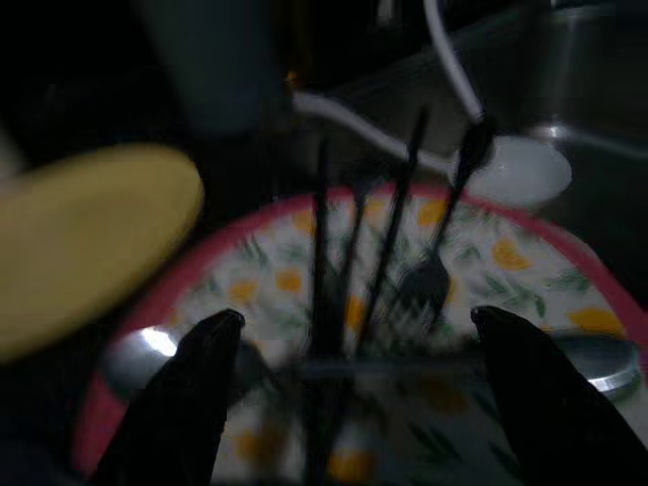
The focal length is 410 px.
distance from camera to the surface at 306,109 (inches)? Use a full sentence.
=> As far as I can tell, the surface at 306,109 is 15.7 inches from the camera.
Could you work out the distance between the surface at 306,109 and the surface at 584,277 (inches)? Use a full sentence.
=> The vector from the surface at 306,109 to the surface at 584,277 has a length of 12.0 inches.
So how far away from us is the surface at 584,277 in this picture (inches)? Use a full sentence.
=> The z-distance from the camera to the surface at 584,277 is 6.4 inches.
Which is nearer to us in this shot, the surface at 275,354 or the surface at 391,63? Use a full sentence.
=> Checking the surface at 275,354 against the surface at 391,63, the one with less depth is the surface at 275,354.
Find the distance between the surface at 491,284 and the camera. (Unit: inches) Use a full sentence.
=> The surface at 491,284 appears at a camera distance of 7.0 inches.
what is distance between the surface at 275,354 and the surface at 491,284
(Unit: inches) Use a full sentence.
=> The surface at 275,354 and the surface at 491,284 sit about 3.9 inches from each other.
Along the viewing direction, how far away is the surface at 268,317 (inches)? Use a full sentence.
=> Relative to the camera, the surface at 268,317 sits at a depth of 7.2 inches.
